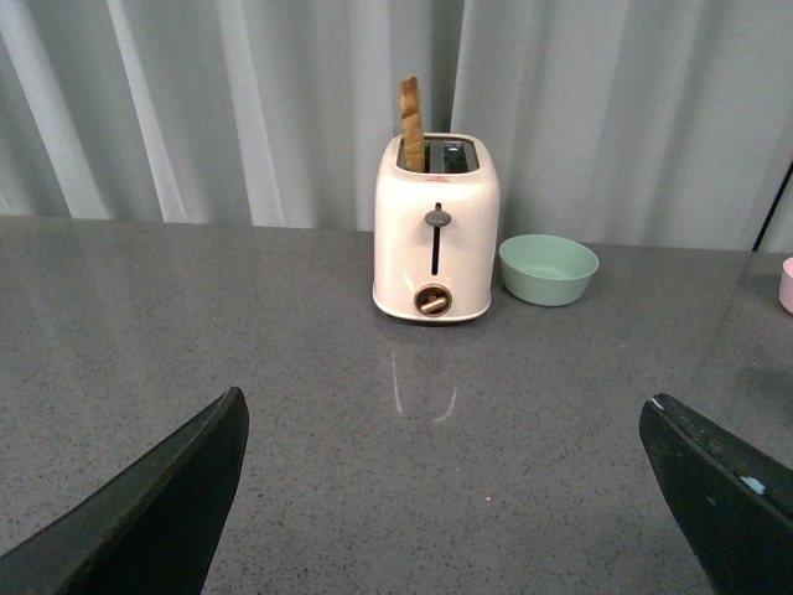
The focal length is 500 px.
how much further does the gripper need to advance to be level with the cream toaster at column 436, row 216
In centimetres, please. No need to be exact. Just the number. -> 36
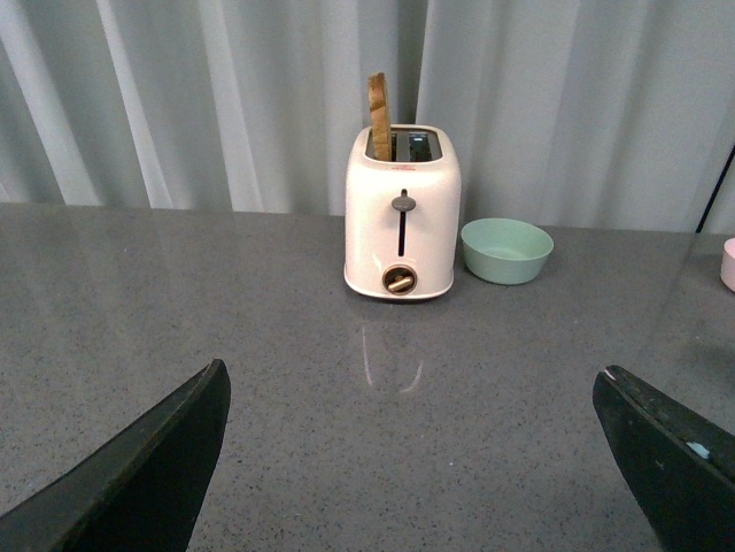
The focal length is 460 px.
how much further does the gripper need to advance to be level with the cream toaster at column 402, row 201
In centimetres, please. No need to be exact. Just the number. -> 36
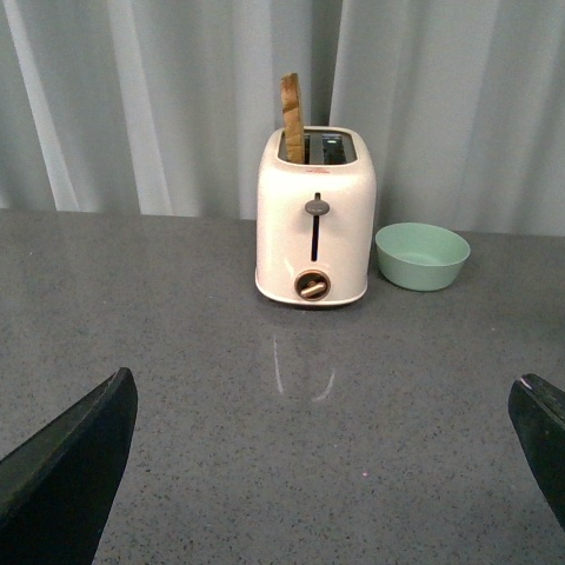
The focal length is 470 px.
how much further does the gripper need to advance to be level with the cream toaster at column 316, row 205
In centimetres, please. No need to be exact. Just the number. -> 36
